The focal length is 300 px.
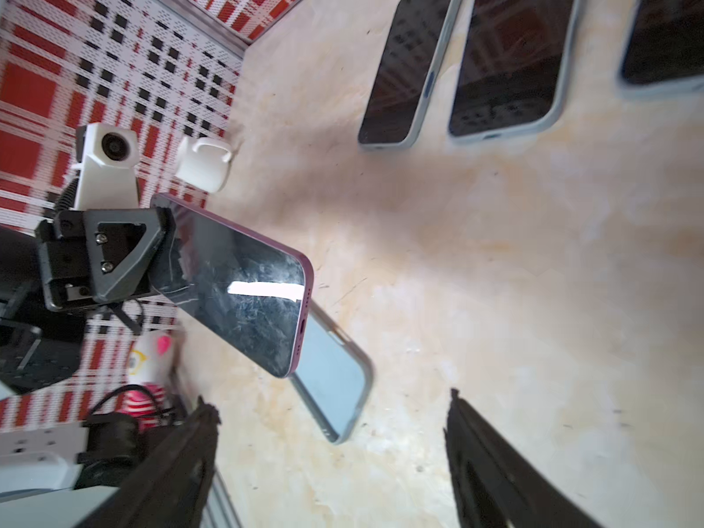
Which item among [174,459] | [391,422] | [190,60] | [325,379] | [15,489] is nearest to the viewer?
[174,459]

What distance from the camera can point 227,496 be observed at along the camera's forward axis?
1.244 ft

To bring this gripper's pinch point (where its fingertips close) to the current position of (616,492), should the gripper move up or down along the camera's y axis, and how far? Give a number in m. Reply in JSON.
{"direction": "down", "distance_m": 0.050}

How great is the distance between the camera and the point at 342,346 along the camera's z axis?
280 millimetres

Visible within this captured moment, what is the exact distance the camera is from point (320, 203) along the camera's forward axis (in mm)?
352

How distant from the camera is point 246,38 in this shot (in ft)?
2.295

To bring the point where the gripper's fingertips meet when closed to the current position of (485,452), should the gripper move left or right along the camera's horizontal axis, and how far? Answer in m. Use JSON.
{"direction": "right", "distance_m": 0.040}

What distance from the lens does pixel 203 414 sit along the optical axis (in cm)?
8.4

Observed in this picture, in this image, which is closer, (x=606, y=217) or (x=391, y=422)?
(x=606, y=217)

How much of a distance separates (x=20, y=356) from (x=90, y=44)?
61.5cm

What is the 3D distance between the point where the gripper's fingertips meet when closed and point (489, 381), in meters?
0.135

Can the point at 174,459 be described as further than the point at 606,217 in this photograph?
No

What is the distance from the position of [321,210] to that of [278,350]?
0.216 meters

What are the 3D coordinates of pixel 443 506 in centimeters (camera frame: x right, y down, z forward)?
(5.8, 14.5, 19.7)

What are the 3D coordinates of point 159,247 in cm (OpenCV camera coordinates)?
(-14.0, -1.1, 20.4)

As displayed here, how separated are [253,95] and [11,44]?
1.385 ft

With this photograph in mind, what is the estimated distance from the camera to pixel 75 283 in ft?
0.681

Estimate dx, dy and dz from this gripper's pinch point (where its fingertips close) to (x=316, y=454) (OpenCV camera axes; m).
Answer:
(-0.027, 0.121, 0.188)

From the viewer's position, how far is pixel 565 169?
184mm

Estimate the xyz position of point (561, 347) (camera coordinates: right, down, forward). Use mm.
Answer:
(113, 42, 170)

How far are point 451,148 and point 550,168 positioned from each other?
74 millimetres

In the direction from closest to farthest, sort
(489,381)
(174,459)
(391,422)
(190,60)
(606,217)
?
(174,459), (606,217), (489,381), (391,422), (190,60)

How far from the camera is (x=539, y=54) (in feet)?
0.641

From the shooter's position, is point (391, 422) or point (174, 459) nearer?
point (174, 459)

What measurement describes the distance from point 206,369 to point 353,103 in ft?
1.510

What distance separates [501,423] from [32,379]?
40.9 centimetres

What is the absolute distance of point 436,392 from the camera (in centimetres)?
21.3
